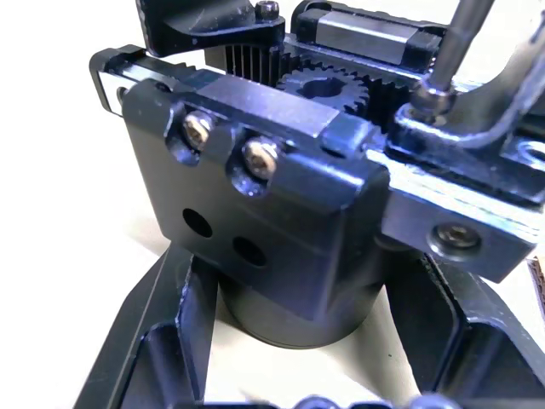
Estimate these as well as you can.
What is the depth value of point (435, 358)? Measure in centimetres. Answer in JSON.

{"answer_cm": 6.4}

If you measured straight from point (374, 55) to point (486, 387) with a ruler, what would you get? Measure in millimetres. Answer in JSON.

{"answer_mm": 66}

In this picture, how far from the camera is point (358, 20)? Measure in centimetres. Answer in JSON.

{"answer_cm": 7.2}

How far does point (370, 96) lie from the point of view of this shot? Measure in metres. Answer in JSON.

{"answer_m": 0.064}

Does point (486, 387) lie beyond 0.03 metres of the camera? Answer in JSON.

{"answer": true}

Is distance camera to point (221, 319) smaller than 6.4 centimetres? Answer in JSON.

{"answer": false}

